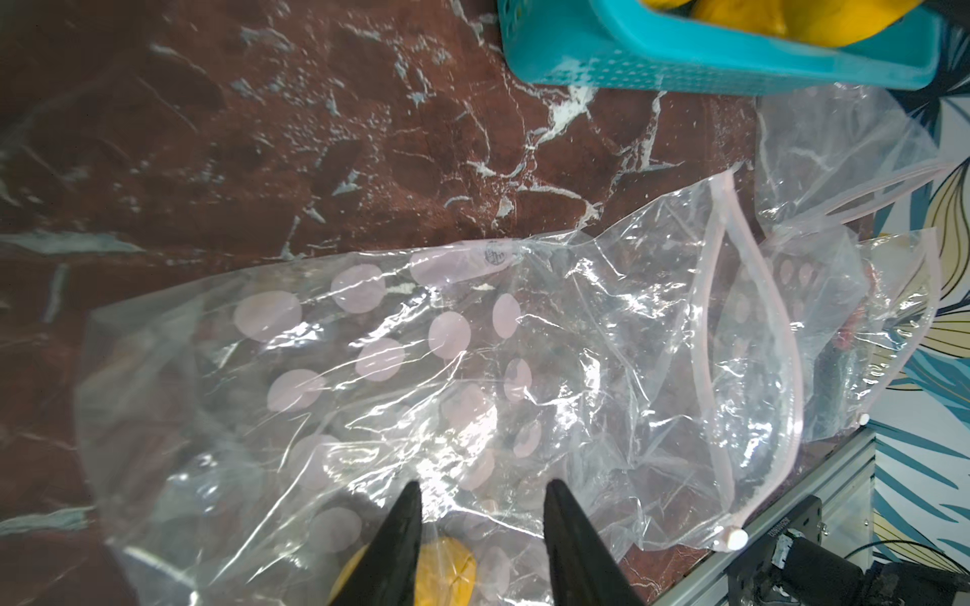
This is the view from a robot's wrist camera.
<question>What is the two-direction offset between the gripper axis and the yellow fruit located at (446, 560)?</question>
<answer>Left 22 mm and down 122 mm</answer>
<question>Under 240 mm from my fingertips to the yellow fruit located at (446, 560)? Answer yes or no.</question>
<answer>Yes</answer>
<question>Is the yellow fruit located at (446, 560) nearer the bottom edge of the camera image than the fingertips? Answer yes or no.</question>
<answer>Yes</answer>
